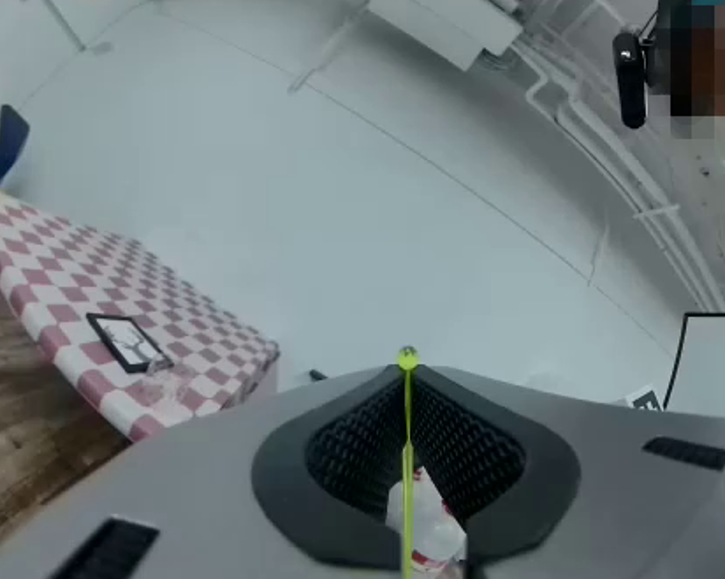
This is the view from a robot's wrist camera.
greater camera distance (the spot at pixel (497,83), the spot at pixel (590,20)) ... The spot at pixel (497,83).
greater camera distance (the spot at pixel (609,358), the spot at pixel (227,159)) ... The spot at pixel (609,358).
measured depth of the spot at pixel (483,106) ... 1.51 metres.
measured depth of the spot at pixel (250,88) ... 1.35 metres.
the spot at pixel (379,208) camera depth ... 1.45 metres.
